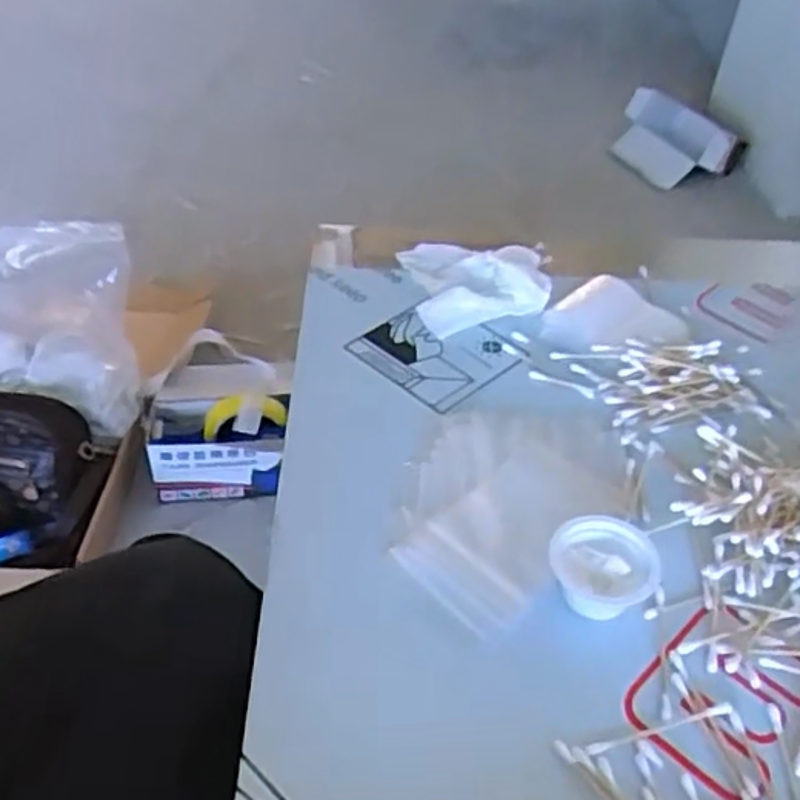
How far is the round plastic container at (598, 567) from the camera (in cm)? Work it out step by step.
Opposite edges: (550, 566), (661, 566)
True span ≈ 5.7 cm
Apparent span = 661 - 550 = 111 px
Focal length ≈ 880 px
Distance from the camera = focal length × true span / apparent span = 880 × 5.7 / 111 = 45.2 cm
